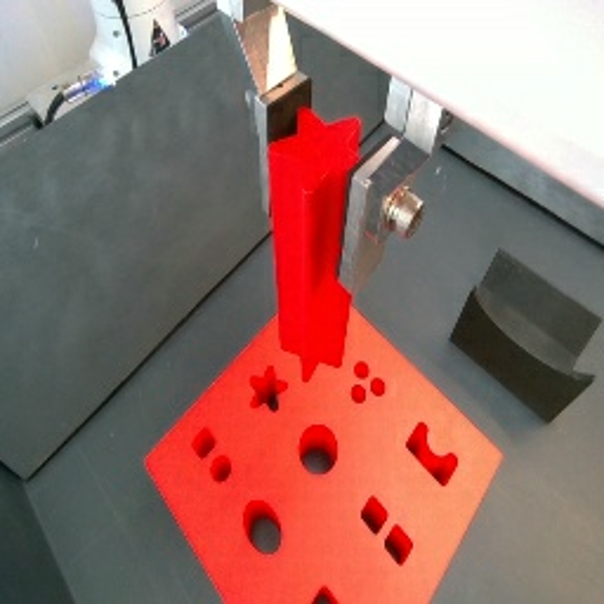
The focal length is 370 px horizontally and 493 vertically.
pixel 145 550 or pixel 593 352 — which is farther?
pixel 593 352

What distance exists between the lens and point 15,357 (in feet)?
1.177

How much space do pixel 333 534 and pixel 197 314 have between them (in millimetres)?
260

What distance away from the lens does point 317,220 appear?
4.99 inches

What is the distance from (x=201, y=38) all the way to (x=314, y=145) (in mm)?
402

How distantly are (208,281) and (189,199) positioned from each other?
80 millimetres

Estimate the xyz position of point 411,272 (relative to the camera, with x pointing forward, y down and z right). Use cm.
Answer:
(48.8, -3.2, 15.4)

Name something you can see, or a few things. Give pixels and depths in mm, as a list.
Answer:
- wide flat red block [329, 484]: 321 mm

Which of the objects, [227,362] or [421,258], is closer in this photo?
[227,362]

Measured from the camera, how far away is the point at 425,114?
10.2 cm

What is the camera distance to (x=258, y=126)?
0.437 feet

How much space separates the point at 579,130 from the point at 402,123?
0.180 feet

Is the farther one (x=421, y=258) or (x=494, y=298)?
(x=421, y=258)

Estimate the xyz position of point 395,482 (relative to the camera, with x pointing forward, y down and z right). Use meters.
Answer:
(0.321, 0.117, 0.087)

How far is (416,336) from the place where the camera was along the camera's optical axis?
445mm

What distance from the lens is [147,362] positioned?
1.430 ft

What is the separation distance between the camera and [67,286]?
1.256ft

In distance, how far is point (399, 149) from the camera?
11.3 cm
